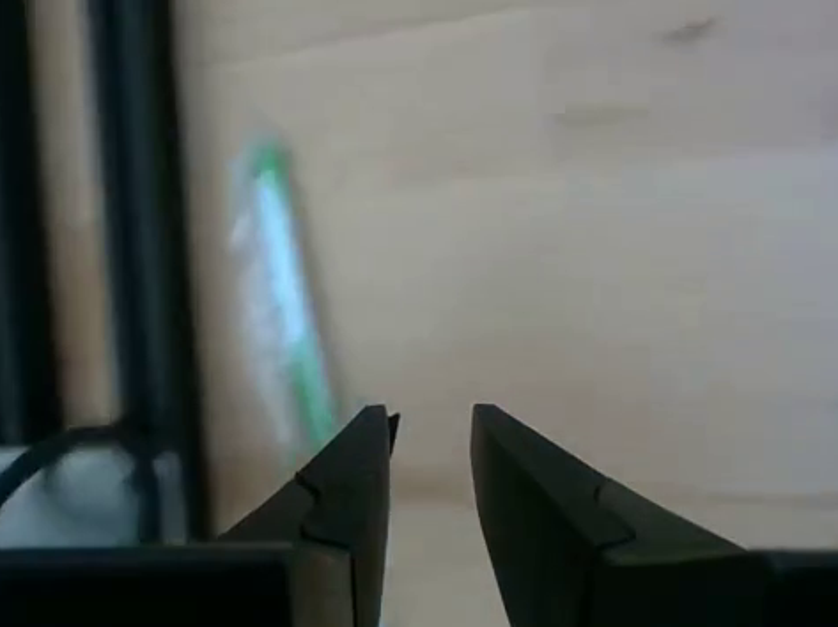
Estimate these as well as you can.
Q: For someone opposite the camera, to bring the single green-and-white toothbrush located at (x=280, y=291) closer to the black frame rail located at (x=147, y=266), should I say move it to your right or left?
A: Right.
Q: If the black frame rail located at (x=147, y=266) were dragged vertically to the bottom of the photo, would the bottom-left quarter contain it?
A: Yes.
